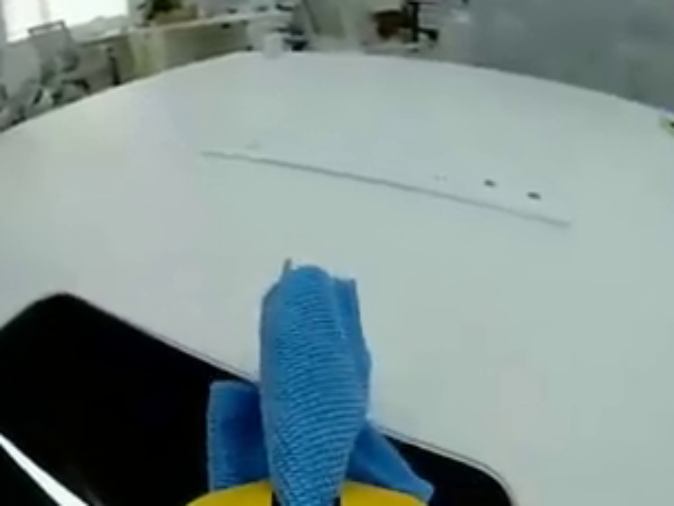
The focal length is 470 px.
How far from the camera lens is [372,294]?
21.7cm

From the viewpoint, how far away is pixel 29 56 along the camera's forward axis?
347.8 cm

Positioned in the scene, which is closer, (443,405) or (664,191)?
(443,405)

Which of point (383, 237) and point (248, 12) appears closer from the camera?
point (383, 237)

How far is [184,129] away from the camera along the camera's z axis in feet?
1.534

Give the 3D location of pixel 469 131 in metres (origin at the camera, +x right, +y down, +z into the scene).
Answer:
(0.133, -0.120, 0.439)

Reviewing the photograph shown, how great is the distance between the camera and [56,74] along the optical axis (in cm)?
328.1

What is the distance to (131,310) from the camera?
20.6 cm

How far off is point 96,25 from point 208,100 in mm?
4967

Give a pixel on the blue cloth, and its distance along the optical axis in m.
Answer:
(308,389), 0.108 m

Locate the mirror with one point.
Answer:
[34,489]

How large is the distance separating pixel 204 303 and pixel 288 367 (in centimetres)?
11.1

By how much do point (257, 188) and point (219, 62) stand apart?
68.3 cm

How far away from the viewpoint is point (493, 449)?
0.468 ft

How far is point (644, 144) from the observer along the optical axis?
0.453 meters

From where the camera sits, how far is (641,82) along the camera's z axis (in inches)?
27.91

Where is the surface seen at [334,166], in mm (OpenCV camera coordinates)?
(-1, -66, 354)

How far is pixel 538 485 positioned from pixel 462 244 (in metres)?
0.150

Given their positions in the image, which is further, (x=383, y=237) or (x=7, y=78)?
(x=7, y=78)
